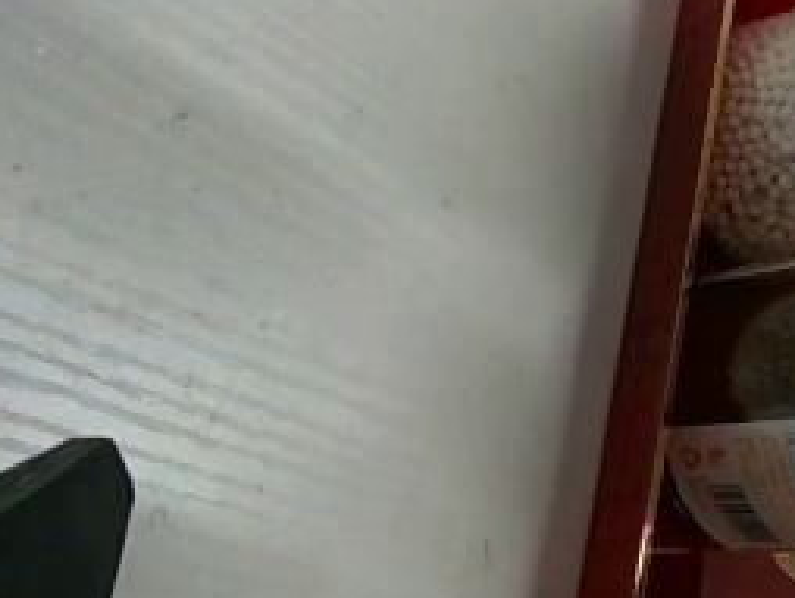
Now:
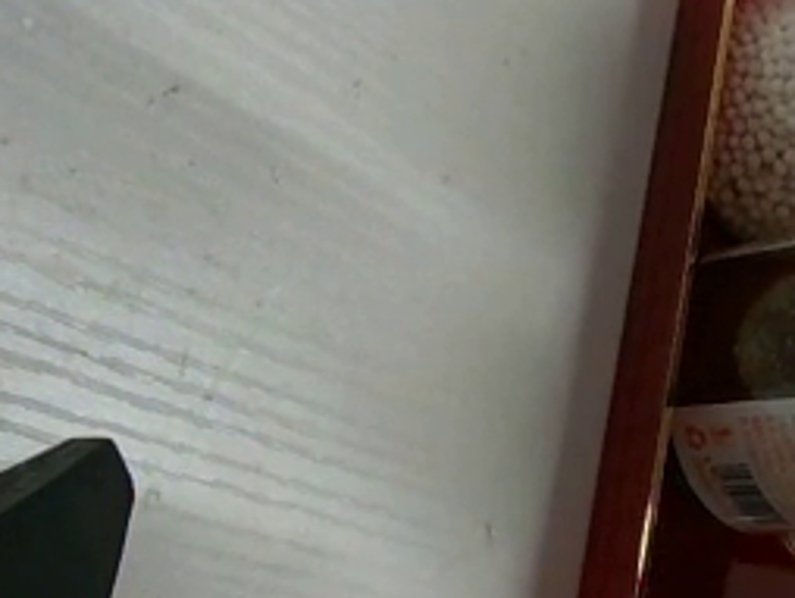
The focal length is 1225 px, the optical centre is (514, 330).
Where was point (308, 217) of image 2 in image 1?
[311, 241]
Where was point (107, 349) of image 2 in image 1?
[115, 370]
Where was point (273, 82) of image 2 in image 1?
[278, 109]
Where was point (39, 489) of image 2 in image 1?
on the gripper
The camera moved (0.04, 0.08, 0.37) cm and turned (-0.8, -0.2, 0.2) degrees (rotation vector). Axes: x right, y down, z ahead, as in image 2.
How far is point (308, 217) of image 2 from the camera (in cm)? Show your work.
In image 1: (311, 241)
Lens distortion: small
Corrected for the turn = (311, 241) rotated by (0.8, 0.2, -0.2) degrees = (315, 225)
Parallax in y = 225 - 217 = 8 px, too small to triangulate
Depth ≈ 19.9 cm
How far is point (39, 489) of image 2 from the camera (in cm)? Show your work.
In image 1: it moves with the camera, so can't triangulate
Depth ≈ 12.5 cm
